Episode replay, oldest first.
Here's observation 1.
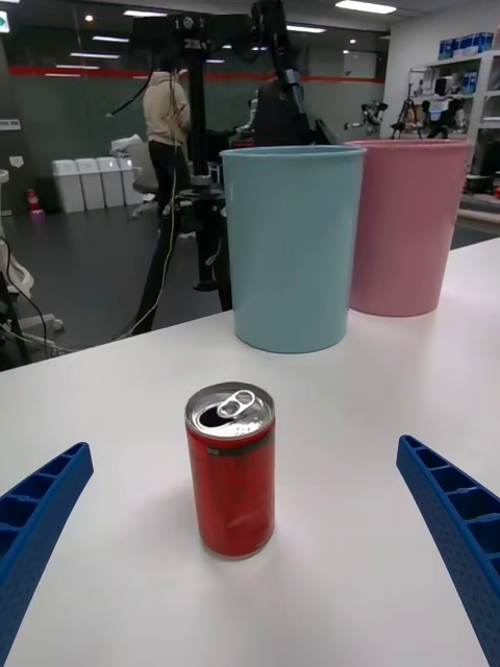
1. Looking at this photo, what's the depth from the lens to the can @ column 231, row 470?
Around 0.224 metres.
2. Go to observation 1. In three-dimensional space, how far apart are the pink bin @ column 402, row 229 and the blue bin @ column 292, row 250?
~0.180 metres
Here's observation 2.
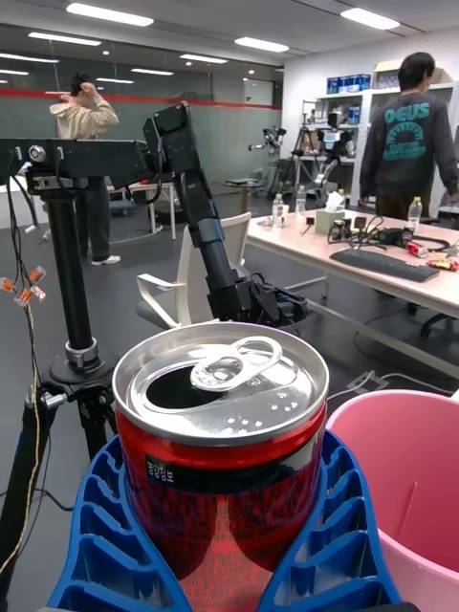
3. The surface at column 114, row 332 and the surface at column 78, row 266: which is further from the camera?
the surface at column 114, row 332
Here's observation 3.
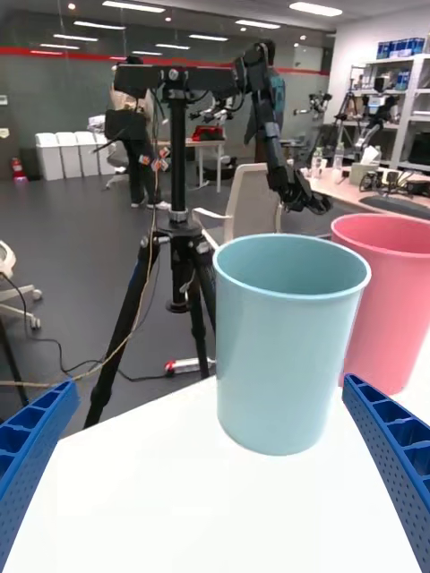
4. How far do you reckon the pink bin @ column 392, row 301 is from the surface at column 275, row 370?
About 0.186 metres.
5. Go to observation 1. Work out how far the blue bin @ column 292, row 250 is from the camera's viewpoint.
Looks like 0.434 metres.
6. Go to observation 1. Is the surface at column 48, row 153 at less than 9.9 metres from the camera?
yes
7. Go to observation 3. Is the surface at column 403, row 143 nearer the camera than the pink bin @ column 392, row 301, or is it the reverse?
The pink bin @ column 392, row 301 is the nearer one.
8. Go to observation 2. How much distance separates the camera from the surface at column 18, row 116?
Somewhere near 5.483 metres.
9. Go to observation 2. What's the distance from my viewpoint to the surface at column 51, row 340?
It's 2.566 metres away.
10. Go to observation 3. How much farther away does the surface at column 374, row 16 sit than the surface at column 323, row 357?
by 5.909 metres
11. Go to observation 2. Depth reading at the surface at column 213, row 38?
It's about 6.077 metres away.
